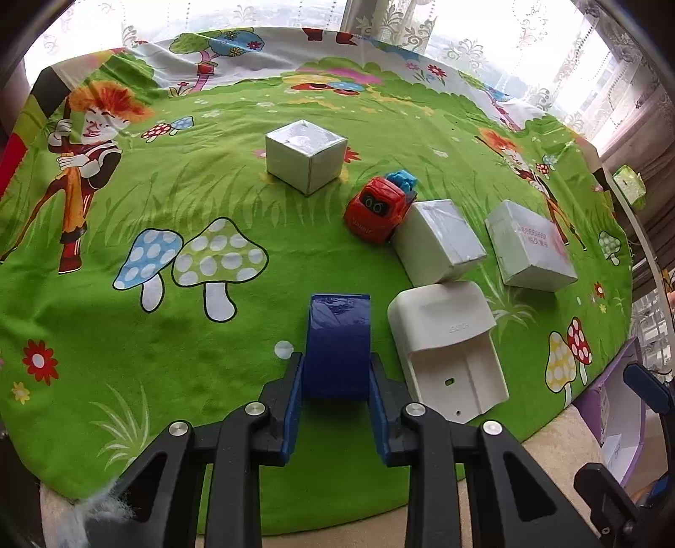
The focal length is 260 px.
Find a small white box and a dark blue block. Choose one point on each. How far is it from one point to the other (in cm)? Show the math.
Small white box: at (306, 154), depth: about 14.6 cm
Dark blue block: at (336, 364), depth: about 10.3 cm
Gap across the image: about 11.6 cm
Depth gap = 14.6 - 10.3 = 4.3 cm
Distance = sqrt(gap across the image^2 + depth gap^2) = sqrt(11.6^2 + 4.3^2) = 12.4 cm
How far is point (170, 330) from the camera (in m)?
0.118
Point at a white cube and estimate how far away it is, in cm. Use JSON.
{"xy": [437, 246], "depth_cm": 12.9}
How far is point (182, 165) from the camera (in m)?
0.172
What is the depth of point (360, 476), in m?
0.107
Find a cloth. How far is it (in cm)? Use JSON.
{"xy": [113, 349], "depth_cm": 10.6}
